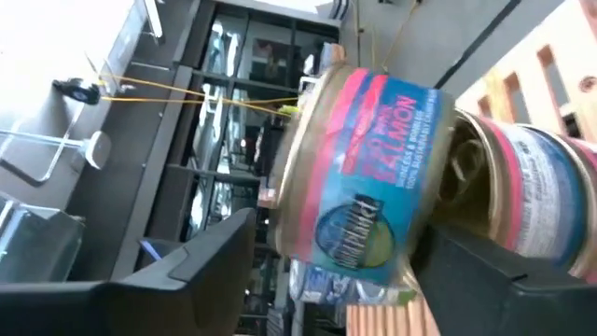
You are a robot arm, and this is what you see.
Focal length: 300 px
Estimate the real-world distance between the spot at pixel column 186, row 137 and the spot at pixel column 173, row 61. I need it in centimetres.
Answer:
107 centimetres
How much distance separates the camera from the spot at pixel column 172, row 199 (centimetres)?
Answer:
335 centimetres
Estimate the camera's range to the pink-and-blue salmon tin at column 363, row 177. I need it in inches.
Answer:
3 inches
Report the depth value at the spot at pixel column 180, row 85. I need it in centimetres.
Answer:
374 centimetres
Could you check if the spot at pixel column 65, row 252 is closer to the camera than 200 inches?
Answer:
yes
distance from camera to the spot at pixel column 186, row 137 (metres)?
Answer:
3.56 metres
